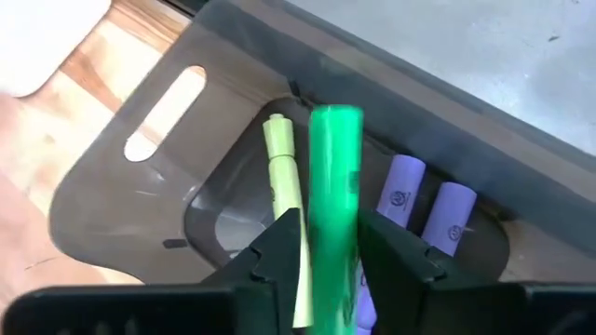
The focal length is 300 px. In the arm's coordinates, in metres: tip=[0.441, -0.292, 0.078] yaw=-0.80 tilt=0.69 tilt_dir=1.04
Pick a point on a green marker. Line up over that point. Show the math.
Green marker: pixel (332, 223)
Going straight down, the gripper lands at: (333, 219)
Gap right in the picture ≈ 0.001 m
Gap up in the picture ≈ -0.003 m
Picture right, in the arm's axes = (cos(yaw), sin(yaw)) = (cos(-0.80), sin(-0.80)) = (0.697, -0.717)
Picture up, in the arm's axes = (-sin(yaw), cos(yaw)) = (0.717, 0.697)
Move = gap right × picture right + gap up × picture up = 0.001 × (0.697, -0.717) + (-0.003) × (0.717, 0.697) = (-0.001, -0.003) m
New position = tip + move = (0.441, -0.292) + (-0.001, -0.003) = (0.440, -0.295) m
Length of the move = √((-0.001)² + (-0.003)²) = 0.003 m
Lined up before moving (within 0.02 m)? 0.003 < 0.02, so yes
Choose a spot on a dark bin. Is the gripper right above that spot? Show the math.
Dark bin: pixel (140, 201)
Going straight down, the gripper lands at: (333, 219)
Gap right in the picture ≈ -0.143 m
Gap up in the picture ≈ 0.025 m
Picture right, in the arm's axes = (cos(yaw), sin(yaw)) = (cos(-0.80), sin(-0.80)) = (0.697, -0.717)
Picture up, in the arm's axes = (-sin(yaw), cos(yaw)) = (0.717, 0.697)
Move = gap right × picture right + gap up × picture up = -0.143 × (0.697, -0.717) + 0.025 × (0.717, 0.697) = (-0.082, 0.120) m
New position = tip + move = (0.441, -0.292) + (-0.082, 0.120) = (0.359, -0.172) m
Length of the move = √((-0.082)² + 0.120²) = 0.145 m
Lined up (within 0.02 m)? 0.145 ≥ 0.02, so no
